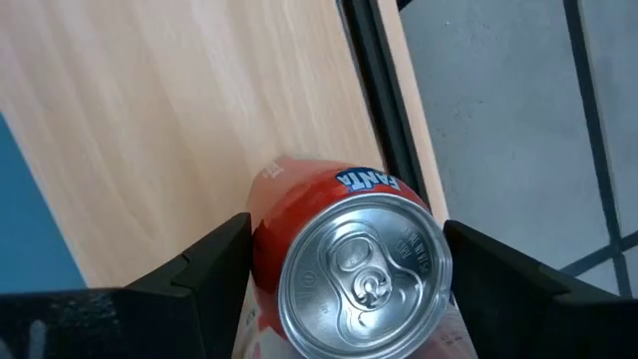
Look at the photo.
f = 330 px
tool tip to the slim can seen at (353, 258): 2 centimeters.
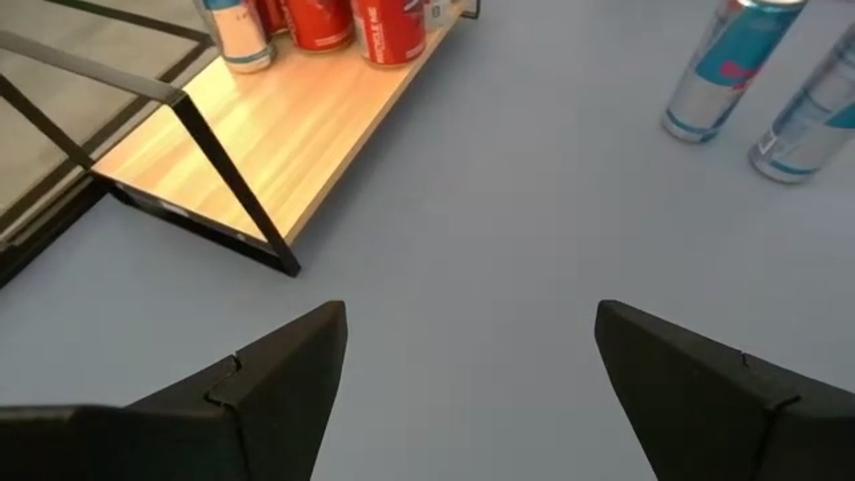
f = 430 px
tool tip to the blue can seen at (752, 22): 36 centimeters.
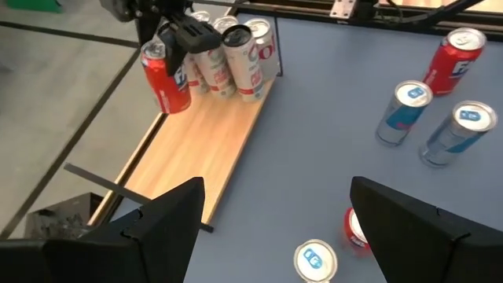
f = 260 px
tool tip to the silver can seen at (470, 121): 40 centimeters.
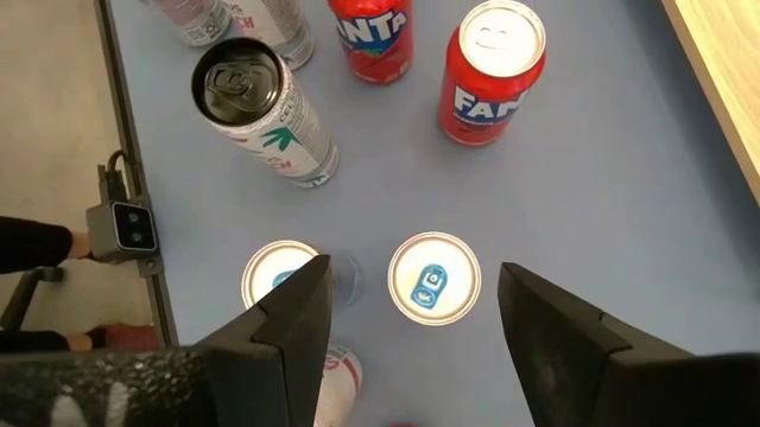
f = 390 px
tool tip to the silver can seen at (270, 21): 28 centimeters.
